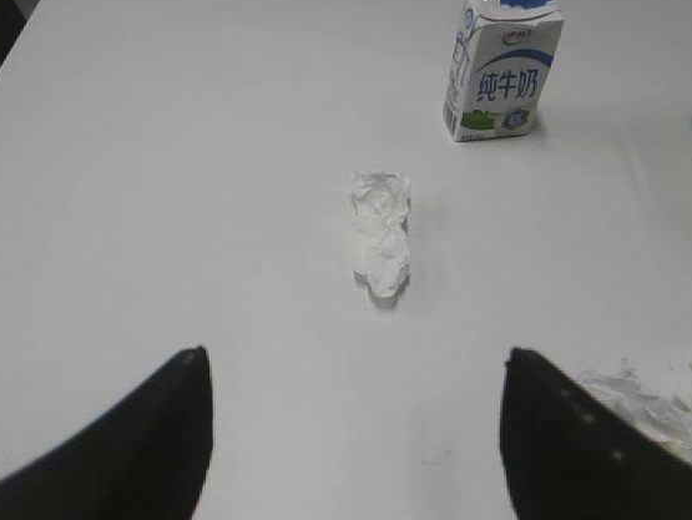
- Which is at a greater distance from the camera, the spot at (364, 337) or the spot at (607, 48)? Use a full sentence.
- Of the spot at (364, 337) and the spot at (607, 48), the more distant from the viewpoint is the spot at (607, 48).
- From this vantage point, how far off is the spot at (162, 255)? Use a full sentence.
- Looking through the camera, the spot at (162, 255) is about 40.8 cm away.
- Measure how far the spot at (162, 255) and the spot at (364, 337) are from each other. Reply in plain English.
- Straight-line distance, the spot at (162, 255) to the spot at (364, 337): 14.7 cm.
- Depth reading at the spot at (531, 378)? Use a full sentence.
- The spot at (531, 378) appears at a camera distance of 10.4 cm.
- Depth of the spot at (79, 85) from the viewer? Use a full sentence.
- The range from the camera to the spot at (79, 85) is 51.4 cm.
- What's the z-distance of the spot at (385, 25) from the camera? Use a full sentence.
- From the viewpoint of this photo, the spot at (385, 25) is 57.3 cm away.
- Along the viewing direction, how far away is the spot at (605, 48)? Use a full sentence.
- The distance from the camera to the spot at (605, 48) is 55.5 cm.
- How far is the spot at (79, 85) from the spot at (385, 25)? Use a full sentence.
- A string stretched from the spot at (79, 85) to the spot at (385, 25) would measure 28.0 cm.
